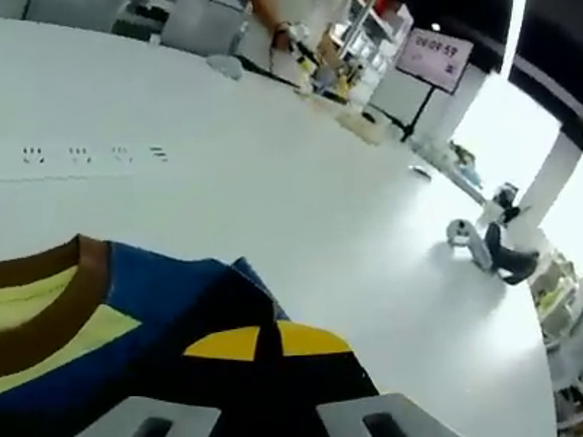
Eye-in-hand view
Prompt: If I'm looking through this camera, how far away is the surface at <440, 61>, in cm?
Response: 155.7 cm, roughly.

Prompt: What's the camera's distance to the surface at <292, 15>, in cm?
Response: It's roughly 103.1 cm from the lens.

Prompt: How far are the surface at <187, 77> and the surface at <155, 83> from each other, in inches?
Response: approx 5.4 in

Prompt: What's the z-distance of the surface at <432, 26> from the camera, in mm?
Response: 4288 mm, roughly.

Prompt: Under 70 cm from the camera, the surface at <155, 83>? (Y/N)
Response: Y

